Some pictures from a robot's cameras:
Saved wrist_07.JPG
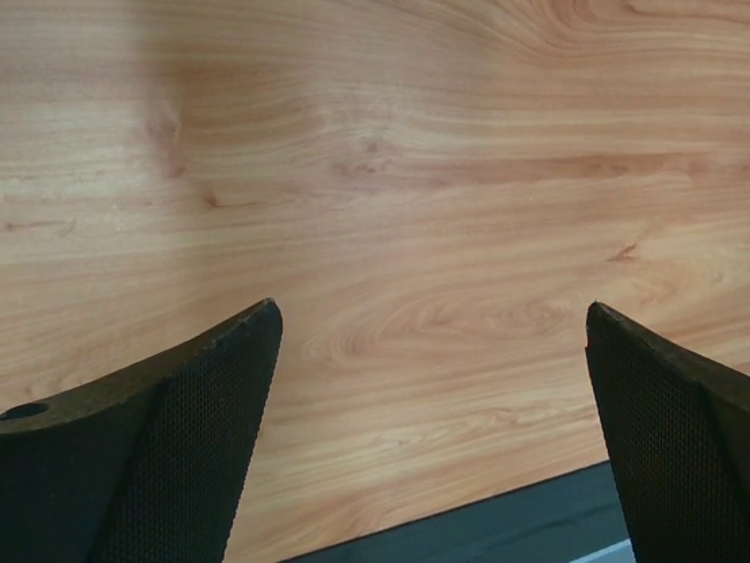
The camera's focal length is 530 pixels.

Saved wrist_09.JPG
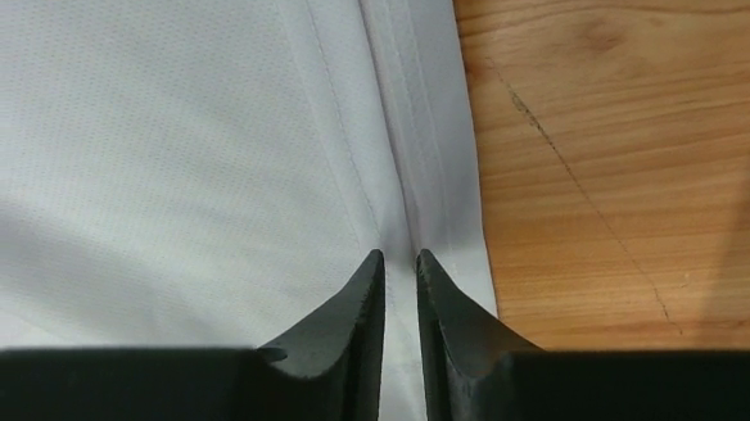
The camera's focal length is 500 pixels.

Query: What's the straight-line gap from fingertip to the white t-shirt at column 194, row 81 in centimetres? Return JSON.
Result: {"value_cm": 7.5}
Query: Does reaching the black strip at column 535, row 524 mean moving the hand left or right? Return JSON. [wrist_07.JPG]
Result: {"value": "right"}
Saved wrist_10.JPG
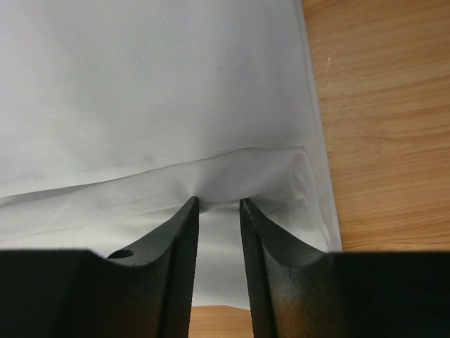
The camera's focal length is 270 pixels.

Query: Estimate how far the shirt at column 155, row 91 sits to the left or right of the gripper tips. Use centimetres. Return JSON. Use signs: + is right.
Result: {"right_cm": -3.1}
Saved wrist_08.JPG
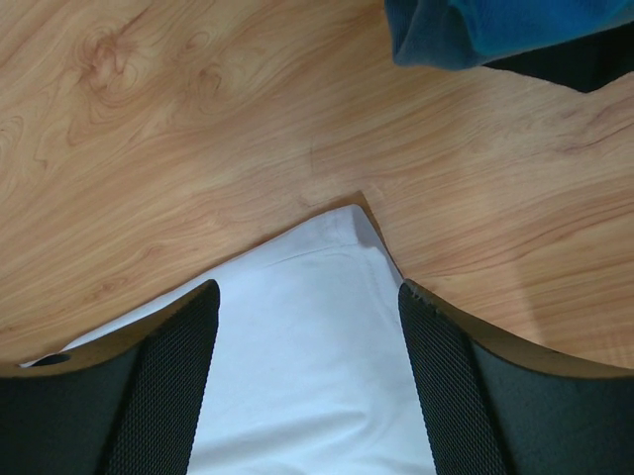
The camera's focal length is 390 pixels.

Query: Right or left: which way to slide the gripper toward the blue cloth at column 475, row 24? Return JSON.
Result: {"value": "right"}
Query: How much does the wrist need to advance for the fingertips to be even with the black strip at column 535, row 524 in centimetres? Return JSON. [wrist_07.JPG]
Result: {"value_cm": 2.7}
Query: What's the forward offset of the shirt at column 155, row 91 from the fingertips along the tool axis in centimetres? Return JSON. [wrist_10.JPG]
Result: {"value_cm": 2.9}
